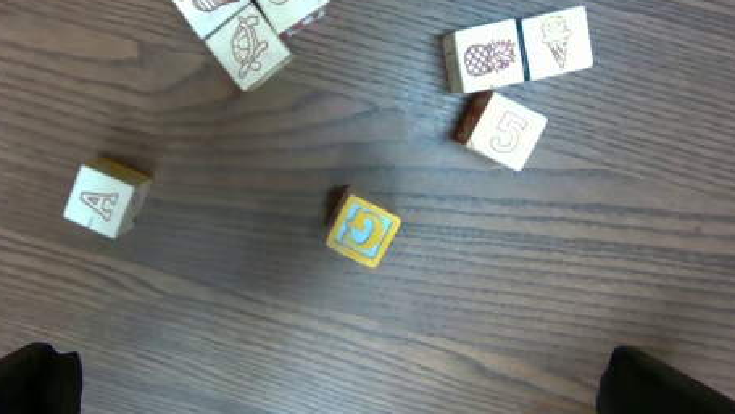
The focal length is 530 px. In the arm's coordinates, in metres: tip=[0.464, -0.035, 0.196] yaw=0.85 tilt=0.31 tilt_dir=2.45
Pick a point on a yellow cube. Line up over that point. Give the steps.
Yellow cube: at (366, 224)
Going straight down, the gripper lands at: (321, 198)
Error right in the image ~ 0.023 m
Error up in the image ~ -0.008 m
Image right, in the arm's axes = (cos(yaw), sin(yaw)) = (cos(0.85), sin(0.85)) = (0.660, 0.751)
Image up, in the arm's axes = (-sin(yaw), cos(yaw)) = (-0.751, 0.660)
Move = error right * image right + error up * image up = 0.023 * (0.660, 0.751) + (-0.008) * (-0.751, 0.660) = (0.021, 0.012) m
New position = tip + move = (0.464, -0.035) + (0.021, 0.012) = (0.485, -0.023) m
Length of the move = sqrt(0.021**2 + 0.012**2) = 0.024 m
Lined up to begin with (within 0.02 m)? 0.024 >= 0.02, so no
